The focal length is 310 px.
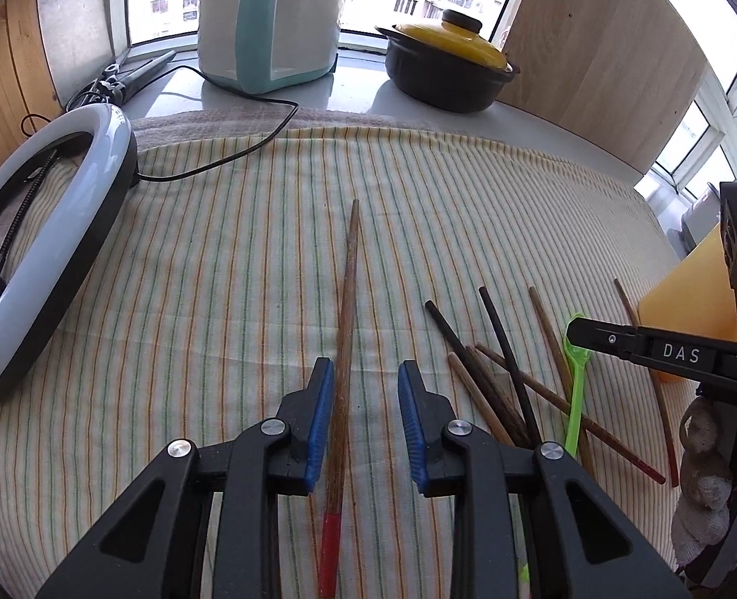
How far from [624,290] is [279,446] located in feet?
1.048

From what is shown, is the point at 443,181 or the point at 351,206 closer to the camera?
the point at 351,206

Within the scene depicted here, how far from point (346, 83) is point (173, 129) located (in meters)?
0.202

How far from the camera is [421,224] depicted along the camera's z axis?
19.6cm

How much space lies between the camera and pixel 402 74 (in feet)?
0.949

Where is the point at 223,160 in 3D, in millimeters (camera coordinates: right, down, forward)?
(-94, -90, 173)

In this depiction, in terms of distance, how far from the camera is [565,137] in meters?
0.403

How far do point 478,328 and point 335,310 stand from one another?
0.081m

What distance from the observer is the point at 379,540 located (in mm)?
105

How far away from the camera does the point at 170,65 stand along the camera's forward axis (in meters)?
0.270

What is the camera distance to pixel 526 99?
38.6cm

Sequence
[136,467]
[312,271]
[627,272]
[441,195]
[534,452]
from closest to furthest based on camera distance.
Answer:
[534,452] < [136,467] < [312,271] < [441,195] < [627,272]

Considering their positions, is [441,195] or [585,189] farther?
[585,189]

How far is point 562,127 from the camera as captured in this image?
427mm

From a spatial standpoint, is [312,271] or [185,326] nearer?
[185,326]

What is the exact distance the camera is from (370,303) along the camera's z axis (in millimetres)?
160

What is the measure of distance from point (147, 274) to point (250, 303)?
0.210ft

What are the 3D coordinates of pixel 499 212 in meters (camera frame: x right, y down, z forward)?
(0.104, -0.069, 0.225)

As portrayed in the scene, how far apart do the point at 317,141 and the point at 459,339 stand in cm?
17.4

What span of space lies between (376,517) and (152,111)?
14.95 inches

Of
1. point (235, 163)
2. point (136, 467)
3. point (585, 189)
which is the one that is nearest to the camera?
point (136, 467)

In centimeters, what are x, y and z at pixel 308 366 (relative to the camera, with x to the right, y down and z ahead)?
(-2.7, 3.0, 13.7)

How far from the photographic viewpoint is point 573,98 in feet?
1.223
